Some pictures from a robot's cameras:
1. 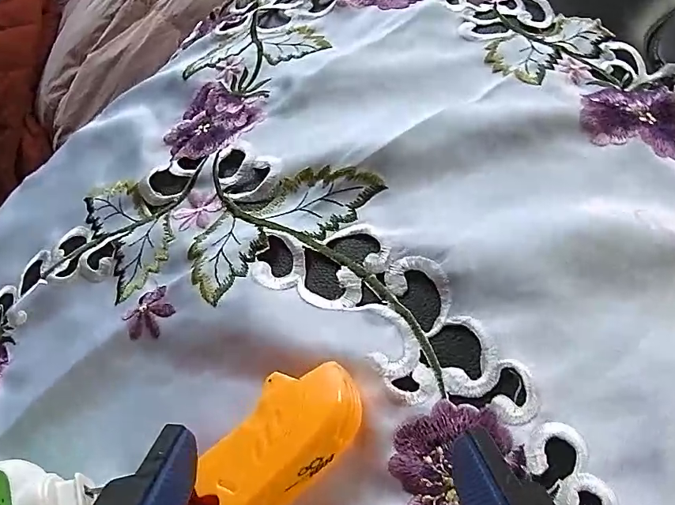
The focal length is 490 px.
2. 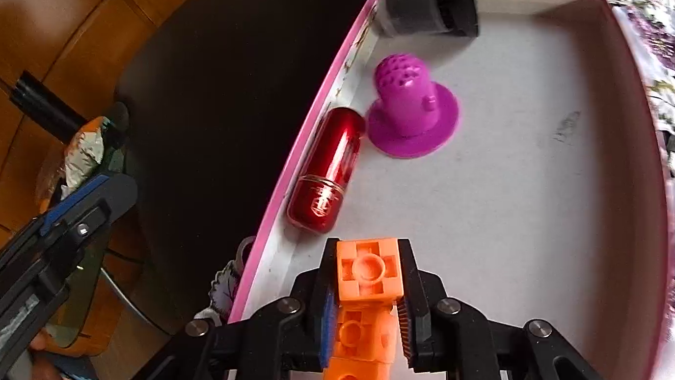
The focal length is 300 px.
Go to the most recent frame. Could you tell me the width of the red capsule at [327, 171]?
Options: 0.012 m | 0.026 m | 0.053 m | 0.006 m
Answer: 0.026 m
